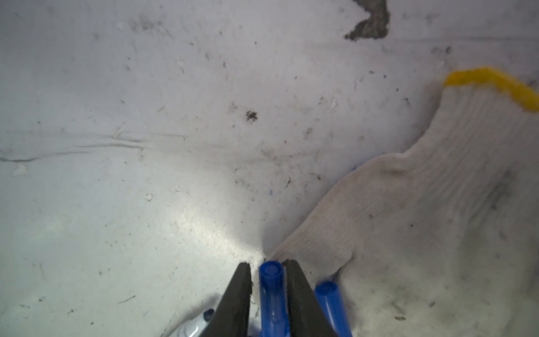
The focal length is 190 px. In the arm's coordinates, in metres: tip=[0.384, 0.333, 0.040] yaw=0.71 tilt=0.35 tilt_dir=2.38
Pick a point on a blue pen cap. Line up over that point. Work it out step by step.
Blue pen cap: pixel (271, 291)
Going straight down, the gripper lands at: (264, 271)
Offset right in the image ≈ 0.003 m
Offset up in the image ≈ -0.008 m
Image right, in the arm's axes = (cos(yaw), sin(yaw)) = (cos(0.71), sin(0.71)) = (0.758, 0.652)
Image up, in the arm's axes = (-sin(yaw), cos(yaw)) = (-0.652, 0.758)
Move = offset right × image right + offset up × image up = 0.003 × (0.758, 0.652) + (-0.008) × (-0.652, 0.758) = (0.007, -0.004) m
New position = tip + move = (0.384, 0.333) + (0.007, -0.004) = (0.391, 0.329) m
Distance to move = √(0.007² + (-0.004)²) = 0.008 m
Lined up before moving (within 0.02 m)? 0.008 < 0.02, so yes
